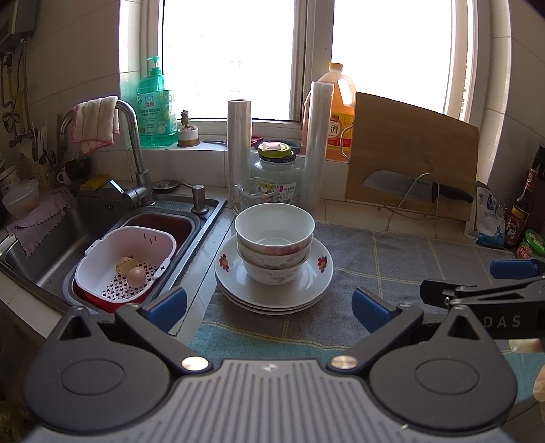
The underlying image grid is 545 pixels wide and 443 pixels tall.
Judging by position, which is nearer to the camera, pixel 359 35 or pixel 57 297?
pixel 57 297

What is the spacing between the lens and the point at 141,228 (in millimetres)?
516

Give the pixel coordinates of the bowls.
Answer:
[274,245]

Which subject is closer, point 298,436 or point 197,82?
point 298,436

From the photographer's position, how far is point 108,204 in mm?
671

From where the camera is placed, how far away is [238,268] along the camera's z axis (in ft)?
1.312

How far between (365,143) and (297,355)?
449mm

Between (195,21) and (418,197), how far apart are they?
2.629ft

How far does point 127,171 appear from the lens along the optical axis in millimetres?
708

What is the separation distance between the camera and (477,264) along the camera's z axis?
444 millimetres

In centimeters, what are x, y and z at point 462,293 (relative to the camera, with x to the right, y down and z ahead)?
(10.7, 3.6, 10.7)

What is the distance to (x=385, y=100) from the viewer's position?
48.5 centimetres

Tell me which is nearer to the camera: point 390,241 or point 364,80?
point 390,241

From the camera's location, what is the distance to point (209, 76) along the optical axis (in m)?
0.663

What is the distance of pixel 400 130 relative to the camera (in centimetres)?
49.4

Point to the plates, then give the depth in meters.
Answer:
(273, 290), 0.361 meters

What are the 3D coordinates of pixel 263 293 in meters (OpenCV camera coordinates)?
(-0.009, 0.091, 0.355)

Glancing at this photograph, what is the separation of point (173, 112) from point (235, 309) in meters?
0.586

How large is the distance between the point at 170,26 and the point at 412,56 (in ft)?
2.429
